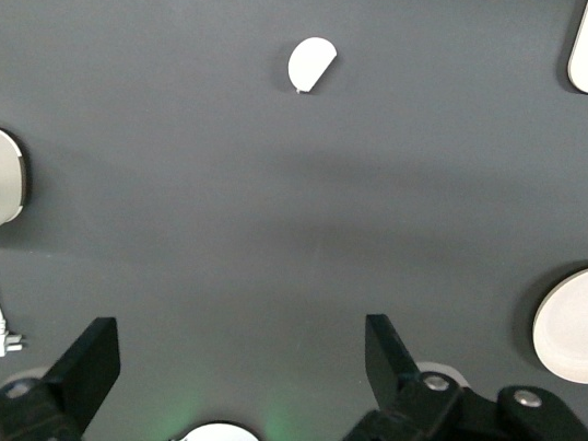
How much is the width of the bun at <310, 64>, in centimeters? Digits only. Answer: 4.5
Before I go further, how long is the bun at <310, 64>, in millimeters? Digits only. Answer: 65
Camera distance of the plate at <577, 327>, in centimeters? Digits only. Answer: 60.7
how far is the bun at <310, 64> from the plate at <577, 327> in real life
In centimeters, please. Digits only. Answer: 54.0
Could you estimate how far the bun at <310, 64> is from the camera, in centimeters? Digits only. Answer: 49.3
